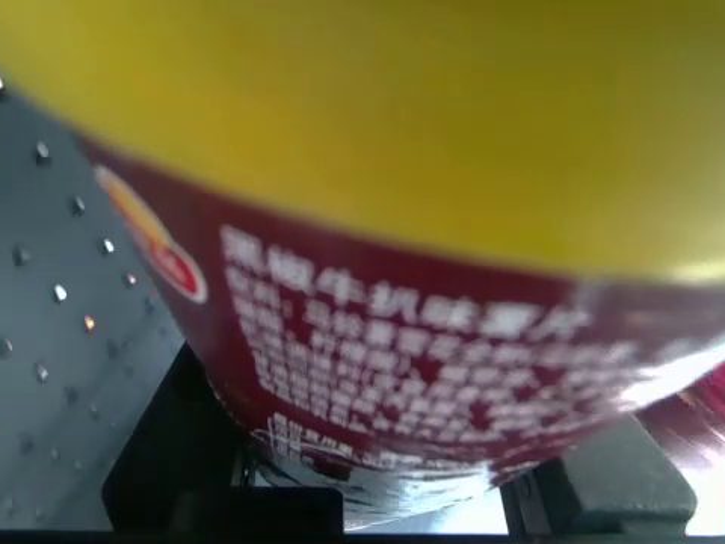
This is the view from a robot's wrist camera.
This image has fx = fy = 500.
From the viewpoint of this photo, the surface at [635, 472] is 8 cm away.
From the viewpoint of this photo, the surface at [30, 268] is 16 cm away.
From the viewpoint of this photo, the surface at [92, 259] is 18 cm away.
From the viewpoint of this photo, the surface at [104, 269] is 19 cm away.
From the viewpoint of this photo, the surface at [56, 402] is 20 cm away.
